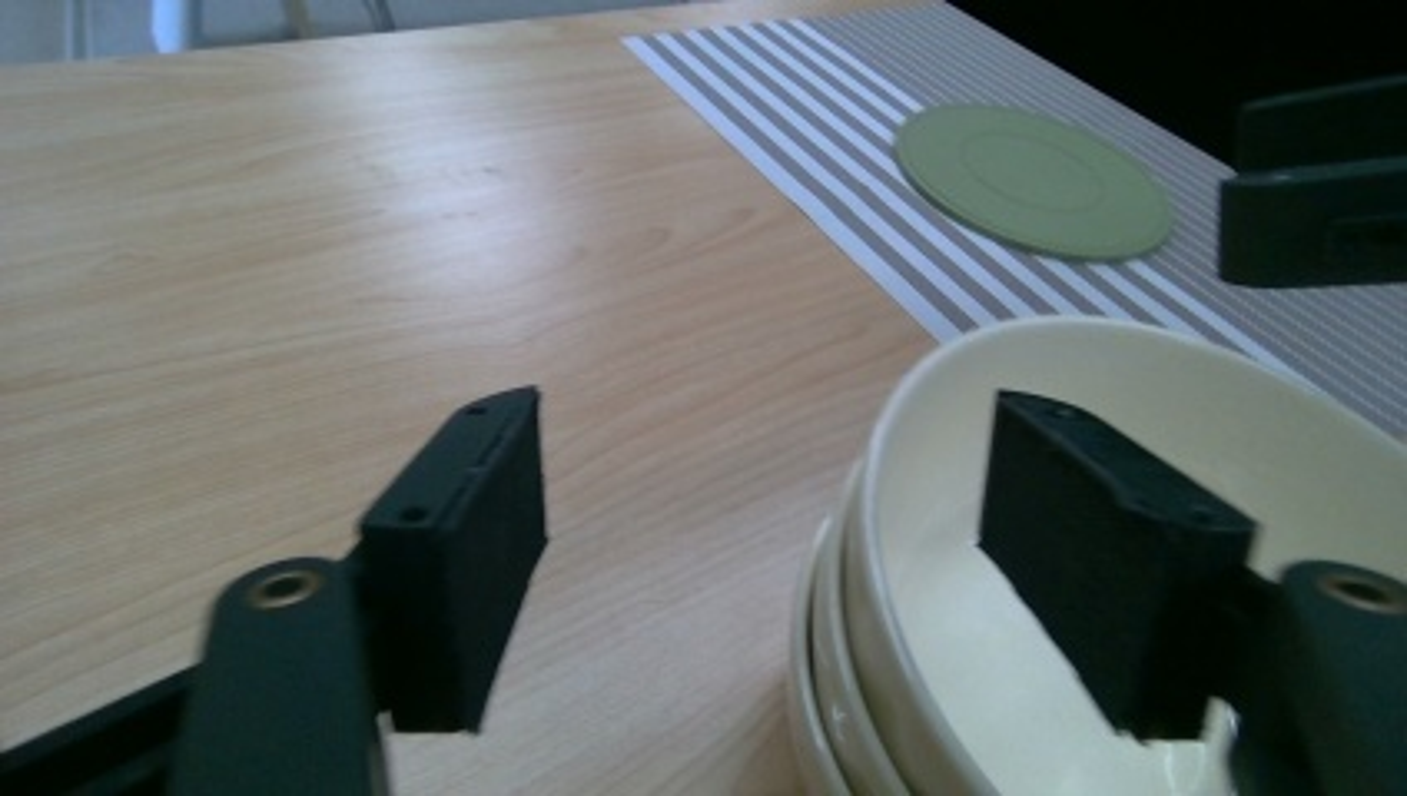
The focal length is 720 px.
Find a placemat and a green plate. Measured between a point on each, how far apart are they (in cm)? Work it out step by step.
Placemat: at (804, 87), depth ≈ 46.3 cm
Green plate: at (1013, 170), depth ≈ 41.5 cm
Gap across the image ≈ 13.3 cm
Depth gap = 46.3 - 41.5 = 4.8 cm
Straight-line distance = sqrt(gap across the image^2 + depth gap^2) = sqrt(13.3^2 + 4.8^2) = 14.1 cm
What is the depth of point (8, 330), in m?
0.257
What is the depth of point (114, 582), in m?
0.203
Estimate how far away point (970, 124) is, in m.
0.449
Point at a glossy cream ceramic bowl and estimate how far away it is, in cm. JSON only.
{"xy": [1262, 442], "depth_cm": 15.6}
